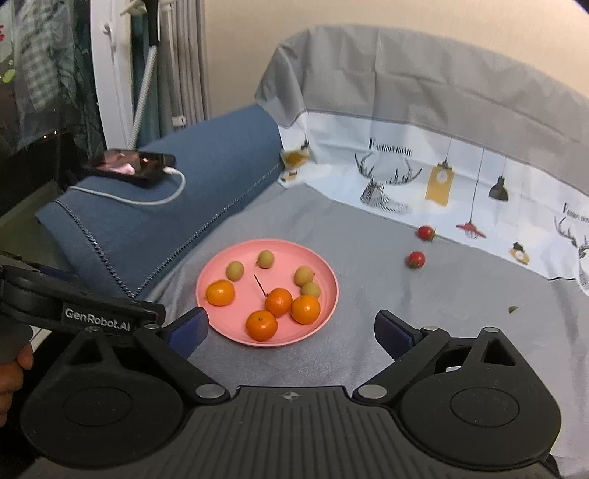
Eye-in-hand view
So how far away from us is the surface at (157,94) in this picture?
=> The surface at (157,94) sits 0.741 metres from the camera.
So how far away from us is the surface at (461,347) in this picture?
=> The surface at (461,347) sits 0.076 metres from the camera.
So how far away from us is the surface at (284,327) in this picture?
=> The surface at (284,327) sits 0.351 metres from the camera.
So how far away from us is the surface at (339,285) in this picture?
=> The surface at (339,285) sits 0.422 metres from the camera.
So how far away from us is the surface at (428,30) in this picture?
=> The surface at (428,30) sits 0.543 metres from the camera.
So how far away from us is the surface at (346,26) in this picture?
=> The surface at (346,26) sits 0.561 metres from the camera.
